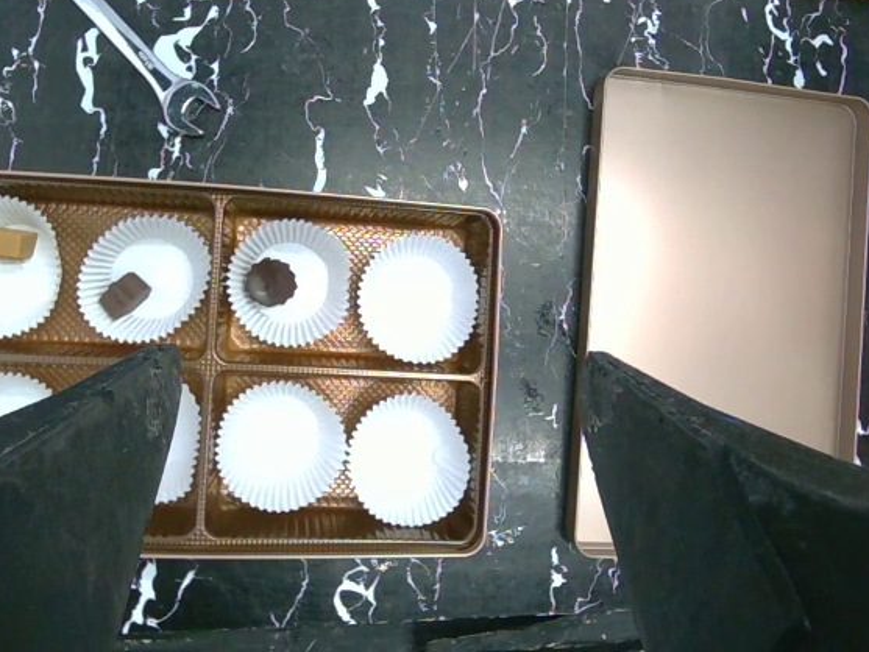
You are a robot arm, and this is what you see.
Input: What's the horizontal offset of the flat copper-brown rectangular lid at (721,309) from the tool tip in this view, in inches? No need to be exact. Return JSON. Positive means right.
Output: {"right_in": 9}
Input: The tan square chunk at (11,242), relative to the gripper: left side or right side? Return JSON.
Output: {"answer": "left"}
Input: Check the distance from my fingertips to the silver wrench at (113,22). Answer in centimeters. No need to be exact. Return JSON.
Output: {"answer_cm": 36}
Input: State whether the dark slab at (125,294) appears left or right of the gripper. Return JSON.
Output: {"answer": "left"}
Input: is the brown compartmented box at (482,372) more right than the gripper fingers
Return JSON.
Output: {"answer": true}
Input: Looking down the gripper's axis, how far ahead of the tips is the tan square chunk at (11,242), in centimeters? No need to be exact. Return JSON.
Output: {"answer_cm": 18}
